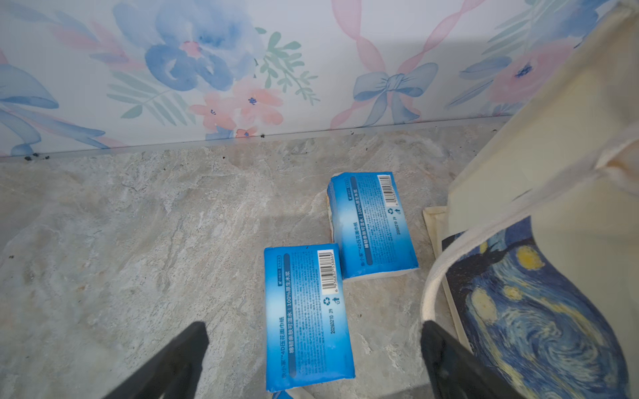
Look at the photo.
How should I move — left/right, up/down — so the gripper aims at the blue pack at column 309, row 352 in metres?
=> Left: 0.005 m and down: 0.137 m.
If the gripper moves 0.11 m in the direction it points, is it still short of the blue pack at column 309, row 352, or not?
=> No.
